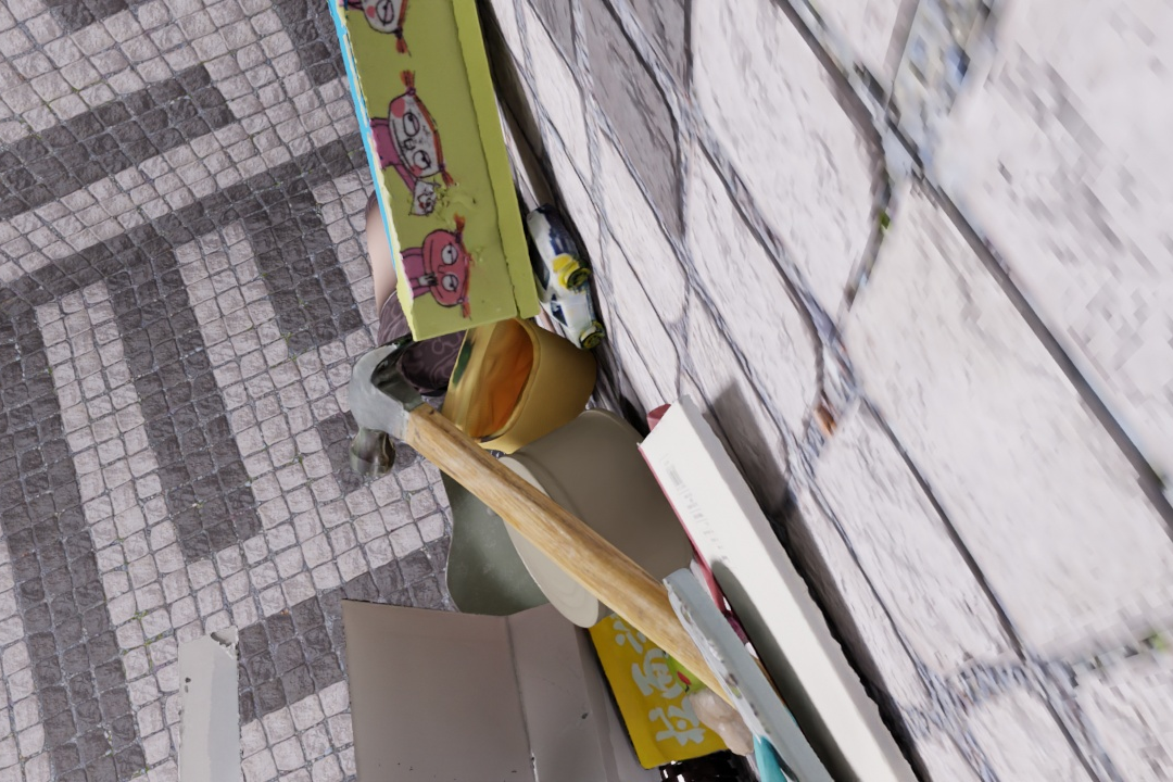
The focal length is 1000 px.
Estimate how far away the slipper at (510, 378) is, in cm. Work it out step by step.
Opposite edges: (461, 347), (585, 410)
Physical span across the line of sight ≈ 10.3 cm
Span in the image = sqrt((585 - 461)^2 + (410 - 347)^2) = 139 px
Distance = focal length * physical span / span in the image = 1000 * 10.3 / 139 = 74.1 cm
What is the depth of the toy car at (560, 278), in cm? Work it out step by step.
Opposite edges: (547, 205), (581, 348)
Physical span across the line of sight ≈ 8.9 cm
Span in the image = sqrt((581 - 547)^2 + (348 - 205)^2) = 147 px
Distance = focal length * physical span / span in the image = 1000 * 8.9 / 147 = 60.5 cm
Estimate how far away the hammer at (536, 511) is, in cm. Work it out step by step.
Opposite edges: (357, 362), (730, 702)
Physical span across the line of sight ≈ 29.2 cm
Span in the image = sqrt((730 - 357)^2 + (702 - 362)^2) = 505 px
Distance = focal length * physical span / span in the image = 1000 * 29.2 / 505 = 57.8 cm
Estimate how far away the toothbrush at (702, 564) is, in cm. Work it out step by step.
Opposite edges: (661, 404), (744, 644)
Physical span across the line of sight ≈ 14.1 cm
Span in the image = sqrt((744 - 661)^2 + (644 - 404)^2) = 254 px
Distance = focal length * physical span / span in the image = 1000 * 14.1 / 254 = 55.5 cm
